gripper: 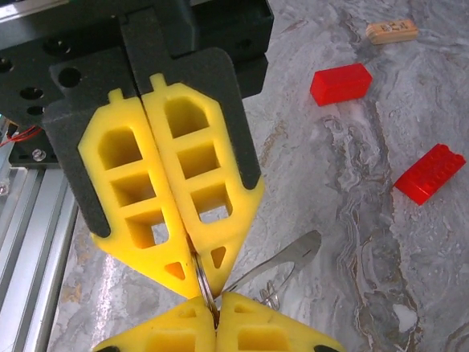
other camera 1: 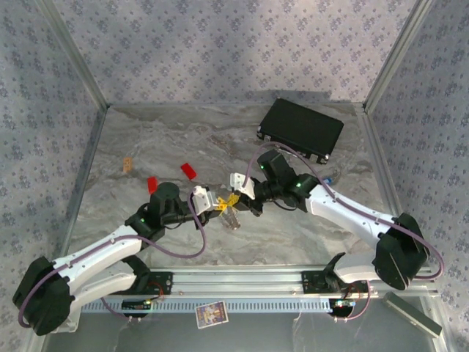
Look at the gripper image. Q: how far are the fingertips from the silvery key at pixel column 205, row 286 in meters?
0.010 metres
